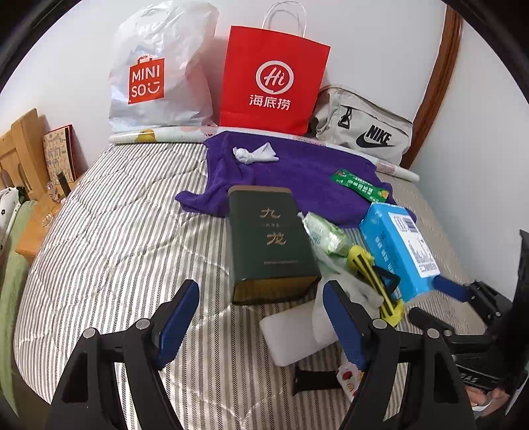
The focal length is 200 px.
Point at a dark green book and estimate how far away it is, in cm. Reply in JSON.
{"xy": [274, 266], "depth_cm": 17.0}
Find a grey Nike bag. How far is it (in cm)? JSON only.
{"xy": [349, 121], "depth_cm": 44.2}
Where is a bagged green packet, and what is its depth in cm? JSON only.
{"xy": [375, 194], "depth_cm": 35.7}
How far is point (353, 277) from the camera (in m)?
0.185
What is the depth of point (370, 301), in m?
0.175
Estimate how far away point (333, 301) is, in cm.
9.9
